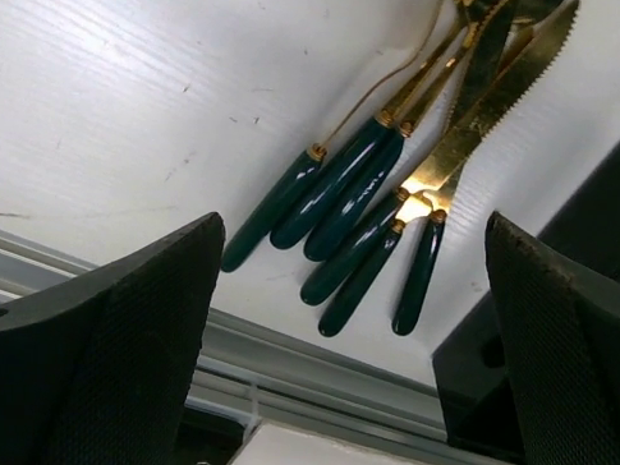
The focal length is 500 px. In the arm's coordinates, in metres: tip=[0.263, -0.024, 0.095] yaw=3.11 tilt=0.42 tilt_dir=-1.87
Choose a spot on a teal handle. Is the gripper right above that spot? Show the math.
Teal handle: at (356, 152)
Going straight down, the gripper lands at: (337, 112)
Offset right in the picture ≈ 0.008 m
Offset up in the picture ≈ -0.016 m
Picture right, in the arm's axes = (cos(yaw), sin(yaw)) = (cos(3.11), sin(3.11)) = (-1.000, 0.032)
Picture up, in the arm's axes = (-sin(yaw), cos(yaw)) = (-0.032, -1.000)
Move = offset right * picture right + offset up * picture up = 0.008 * (-1.000, 0.032) + (-0.016) * (-0.032, -1.000) = (-0.007, 0.016) m
New position = tip + move = (0.263, -0.024) + (-0.007, 0.016) = (0.256, -0.008) m
Distance to move = sqrt((-0.007)^2 + 0.016^2) = 0.017 m
Lined up (within 0.02 m)? 0.017 < 0.02, so yes
